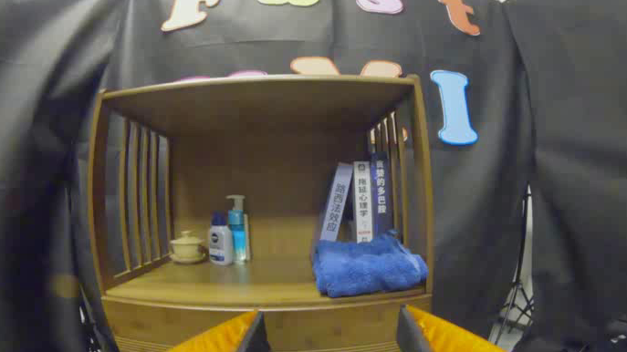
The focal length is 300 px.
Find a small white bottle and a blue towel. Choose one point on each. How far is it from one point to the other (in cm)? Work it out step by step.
Small white bottle: pixel (219, 232), depth ≈ 64.8 cm
Blue towel: pixel (373, 266), depth ≈ 42.7 cm
Difference in the image plane ≈ 32.3 cm
Depth difference = 64.8 − 42.7 = 22.1 cm
Total distance = √(difference in the image plane² + depth difference²) = √(32.3² + 22.1²) = 39.1 cm
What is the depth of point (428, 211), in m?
0.443
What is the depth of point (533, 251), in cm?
101.4
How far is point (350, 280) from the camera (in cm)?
41.6
